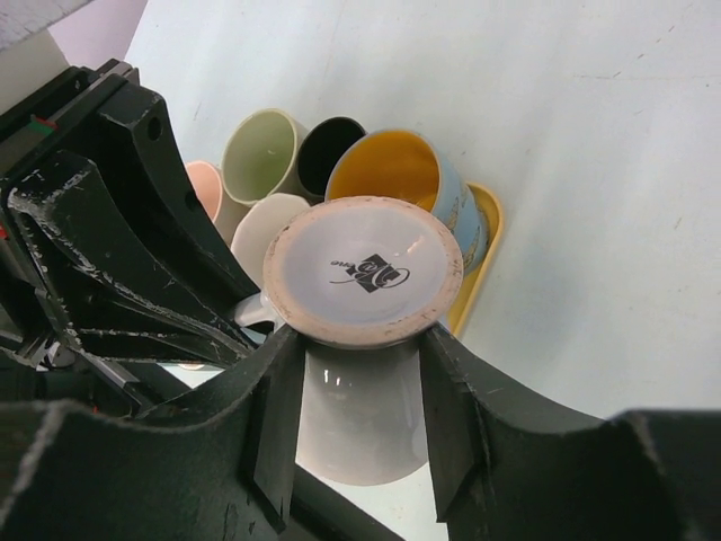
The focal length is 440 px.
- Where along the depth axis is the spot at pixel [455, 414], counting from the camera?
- around 0.102 meters
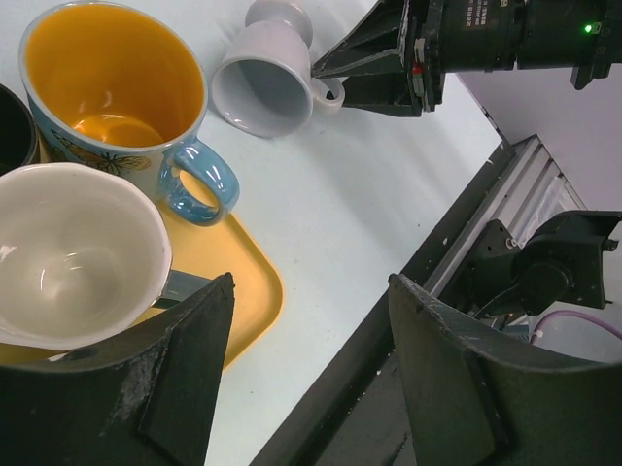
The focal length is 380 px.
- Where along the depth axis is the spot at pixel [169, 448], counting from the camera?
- around 0.085 meters
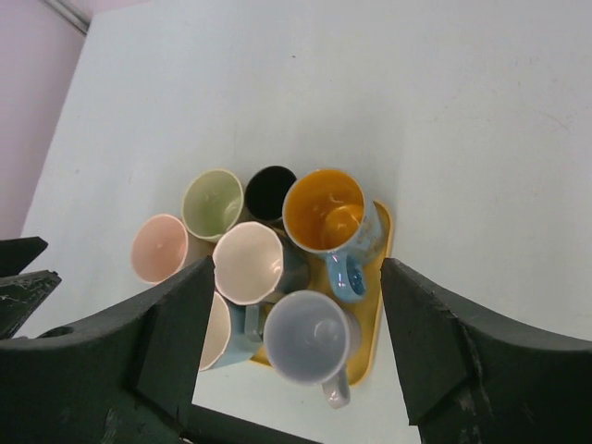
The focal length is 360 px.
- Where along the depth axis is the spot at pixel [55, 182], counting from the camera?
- around 0.689 meters
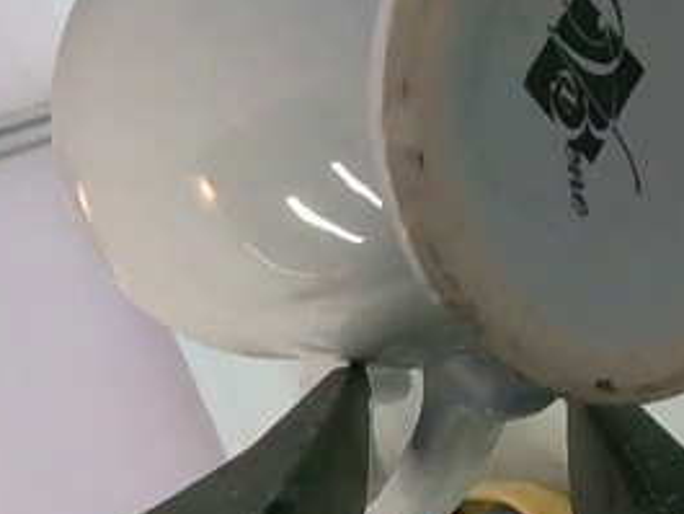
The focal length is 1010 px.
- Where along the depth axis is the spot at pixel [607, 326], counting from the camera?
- around 0.105 meters
